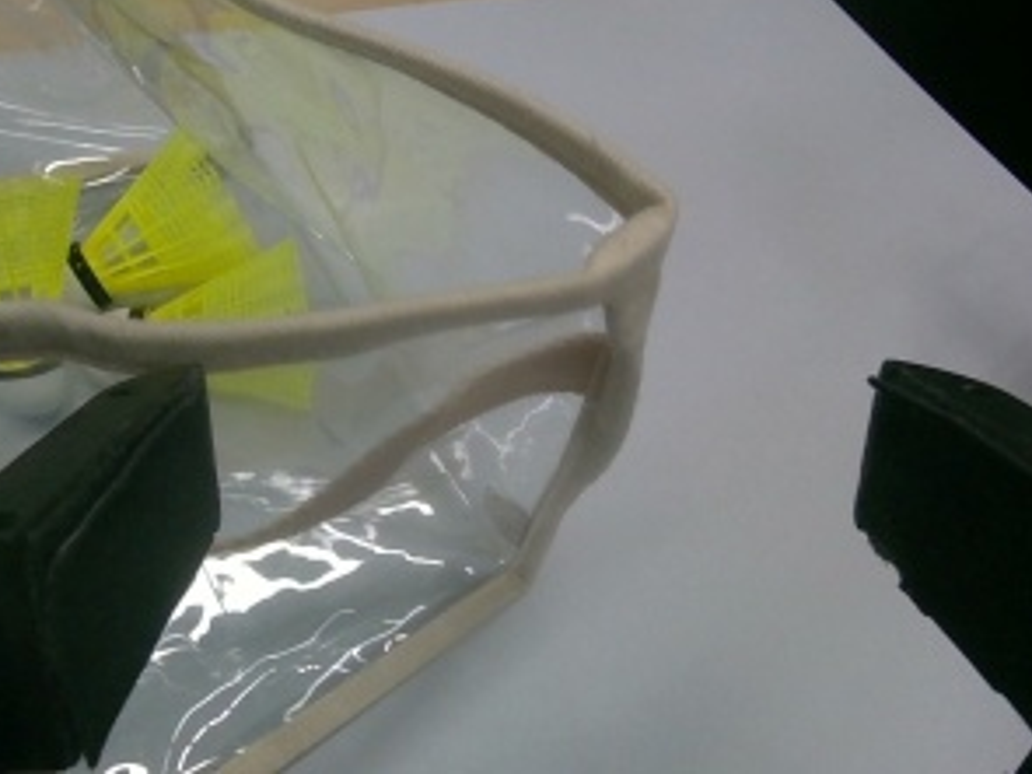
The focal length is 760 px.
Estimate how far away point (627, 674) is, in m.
0.292
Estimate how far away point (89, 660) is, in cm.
6.0
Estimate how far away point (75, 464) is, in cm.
6.4
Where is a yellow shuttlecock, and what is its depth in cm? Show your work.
Location: (176, 236)
Edges: (78, 272), (221, 190)
Apparent size = √((221 - 78)² + (272 - 190)²) = 165 px
Actual size ≈ 6.0 cm
Distance from the camera = focal length × actual size / apparent size = 760 × 6.0 / 165 = 27.6 cm
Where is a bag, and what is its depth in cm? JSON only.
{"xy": [460, 232], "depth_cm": 38.2}
